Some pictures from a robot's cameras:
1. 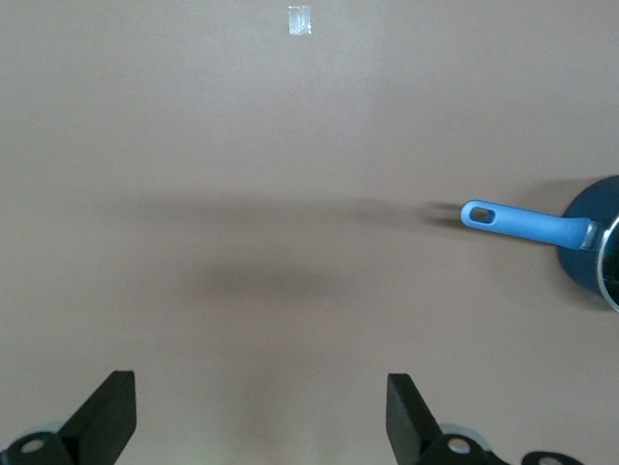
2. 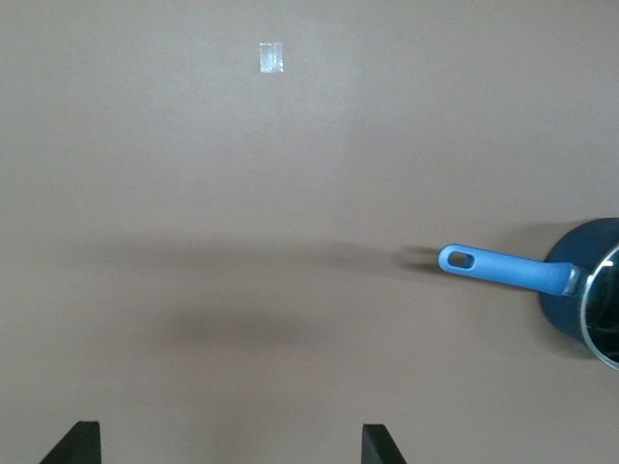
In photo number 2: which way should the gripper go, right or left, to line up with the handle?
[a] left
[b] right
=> b
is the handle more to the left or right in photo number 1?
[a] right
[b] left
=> a
